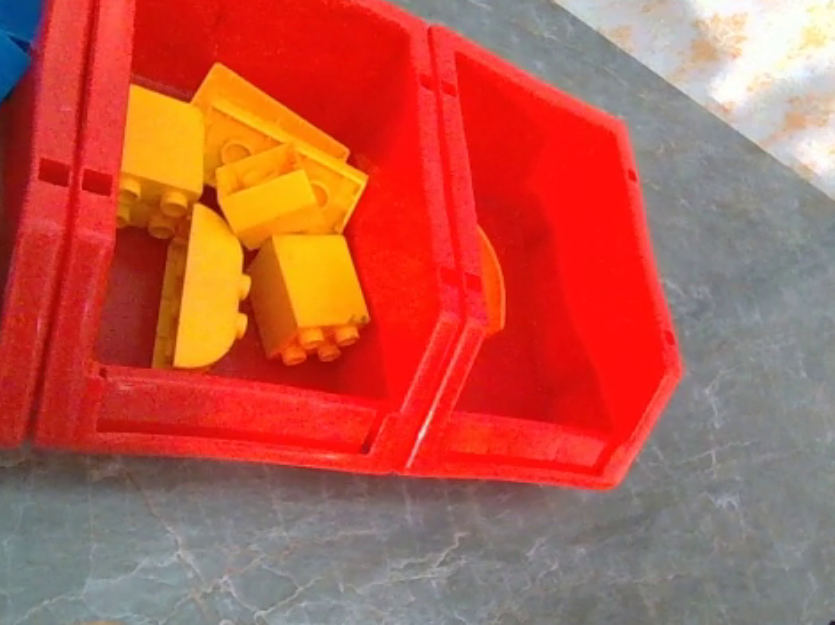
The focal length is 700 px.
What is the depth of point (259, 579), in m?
0.250
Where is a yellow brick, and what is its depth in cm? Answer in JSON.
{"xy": [307, 298], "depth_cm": 26.1}
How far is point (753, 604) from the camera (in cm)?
41.5
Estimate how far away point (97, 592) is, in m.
0.219
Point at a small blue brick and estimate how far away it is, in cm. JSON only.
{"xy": [18, 4], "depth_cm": 23.2}
